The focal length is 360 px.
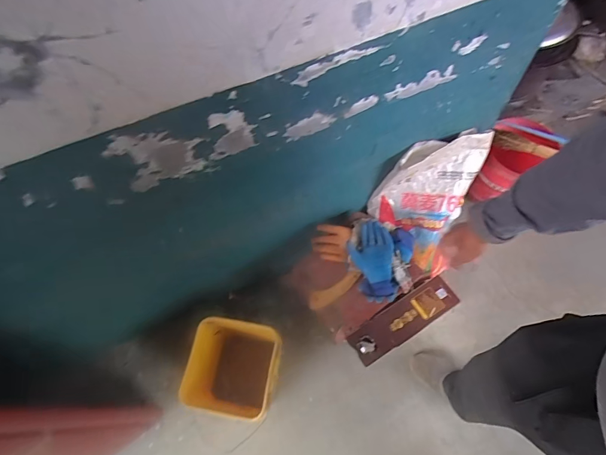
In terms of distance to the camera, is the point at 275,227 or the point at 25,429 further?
the point at 275,227

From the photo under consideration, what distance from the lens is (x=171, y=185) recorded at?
701mm

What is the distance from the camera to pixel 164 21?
463mm

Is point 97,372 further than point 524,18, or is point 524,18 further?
point 97,372

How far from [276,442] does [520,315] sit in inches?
37.99

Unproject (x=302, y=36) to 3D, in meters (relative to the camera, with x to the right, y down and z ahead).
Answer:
(-0.001, -0.296, 0.554)

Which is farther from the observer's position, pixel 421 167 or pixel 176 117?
pixel 421 167

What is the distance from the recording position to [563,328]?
18.78 inches

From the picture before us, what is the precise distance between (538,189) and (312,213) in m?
0.622

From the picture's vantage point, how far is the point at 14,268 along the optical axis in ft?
2.337

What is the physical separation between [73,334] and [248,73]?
938 millimetres

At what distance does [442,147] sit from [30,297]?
1089mm

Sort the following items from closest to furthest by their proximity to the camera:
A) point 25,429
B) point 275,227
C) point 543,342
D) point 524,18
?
point 543,342 < point 25,429 < point 524,18 < point 275,227

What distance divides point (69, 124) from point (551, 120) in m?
1.775

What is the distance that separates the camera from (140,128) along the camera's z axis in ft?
1.884

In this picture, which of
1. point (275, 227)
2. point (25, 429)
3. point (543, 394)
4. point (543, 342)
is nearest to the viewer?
point (543, 394)

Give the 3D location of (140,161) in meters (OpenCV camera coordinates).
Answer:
(-0.284, -0.115, 0.625)

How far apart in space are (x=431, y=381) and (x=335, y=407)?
0.317m

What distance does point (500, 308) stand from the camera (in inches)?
52.05

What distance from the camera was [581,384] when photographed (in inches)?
14.95

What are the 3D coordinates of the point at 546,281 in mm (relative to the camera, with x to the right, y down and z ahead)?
(903, 200, 1322)

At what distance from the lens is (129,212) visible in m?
0.716

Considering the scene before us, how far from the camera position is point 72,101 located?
0.493 meters
